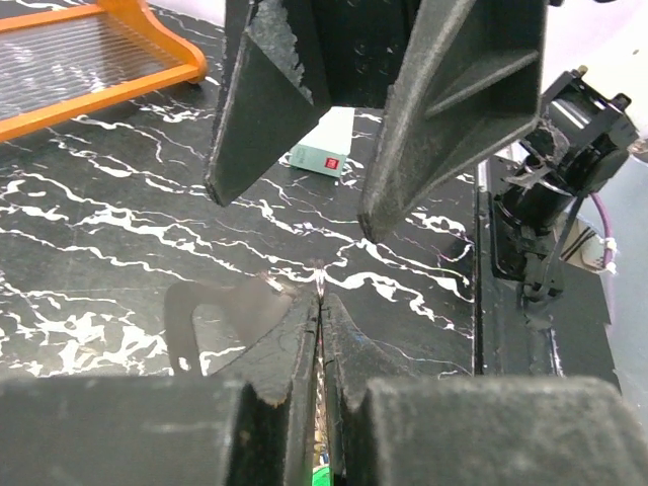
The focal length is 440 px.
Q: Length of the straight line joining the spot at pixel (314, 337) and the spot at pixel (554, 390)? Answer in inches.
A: approx 3.0 inches
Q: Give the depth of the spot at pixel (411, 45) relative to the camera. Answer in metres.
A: I'd say 0.114 metres.
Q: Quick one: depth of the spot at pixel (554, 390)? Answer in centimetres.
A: 3.3 centimetres from the camera.
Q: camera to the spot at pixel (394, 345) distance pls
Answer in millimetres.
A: 333 millimetres or so.
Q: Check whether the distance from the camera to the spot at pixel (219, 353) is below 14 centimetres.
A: No.
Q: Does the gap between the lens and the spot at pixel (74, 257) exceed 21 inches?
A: No.
